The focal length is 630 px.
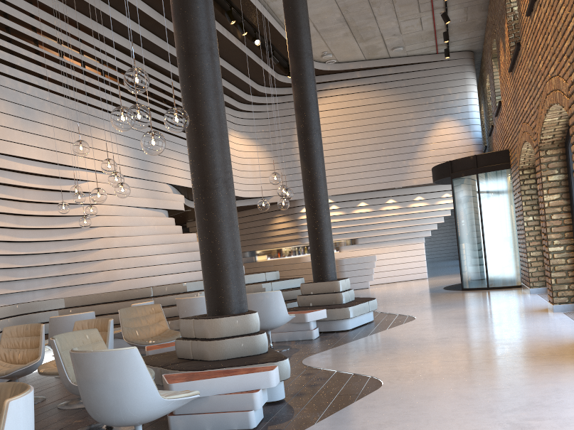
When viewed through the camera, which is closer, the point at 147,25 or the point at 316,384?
the point at 316,384

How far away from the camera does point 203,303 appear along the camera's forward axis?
832cm

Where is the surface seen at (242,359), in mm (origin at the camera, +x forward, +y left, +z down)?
(5103, 370, 1196)

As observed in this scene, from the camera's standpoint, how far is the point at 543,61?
305 inches

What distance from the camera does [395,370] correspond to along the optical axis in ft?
18.7

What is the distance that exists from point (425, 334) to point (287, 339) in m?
1.88

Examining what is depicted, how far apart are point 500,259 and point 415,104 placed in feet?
20.6

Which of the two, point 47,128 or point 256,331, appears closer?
point 256,331

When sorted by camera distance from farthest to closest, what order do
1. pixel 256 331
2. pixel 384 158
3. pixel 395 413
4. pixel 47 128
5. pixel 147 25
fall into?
pixel 384 158
pixel 147 25
pixel 47 128
pixel 256 331
pixel 395 413

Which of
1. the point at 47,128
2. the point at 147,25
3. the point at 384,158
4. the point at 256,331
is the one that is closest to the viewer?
the point at 256,331

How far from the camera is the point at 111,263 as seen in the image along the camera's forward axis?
10.1 m

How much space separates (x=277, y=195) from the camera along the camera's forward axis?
700 inches

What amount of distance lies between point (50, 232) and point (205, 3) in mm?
5157

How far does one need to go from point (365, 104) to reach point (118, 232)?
9.53 meters

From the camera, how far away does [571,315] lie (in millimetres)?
8099

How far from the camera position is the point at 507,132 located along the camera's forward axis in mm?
12933

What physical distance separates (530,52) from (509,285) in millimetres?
5628

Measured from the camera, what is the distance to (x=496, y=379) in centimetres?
493

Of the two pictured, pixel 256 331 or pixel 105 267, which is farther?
pixel 105 267

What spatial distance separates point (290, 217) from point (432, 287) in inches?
191

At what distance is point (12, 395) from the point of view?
2527 millimetres

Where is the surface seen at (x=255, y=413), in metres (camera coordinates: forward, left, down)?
(4.26, 0.22, 1.38)

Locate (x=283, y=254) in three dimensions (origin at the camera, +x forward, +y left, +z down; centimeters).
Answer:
(1945, 11, 122)
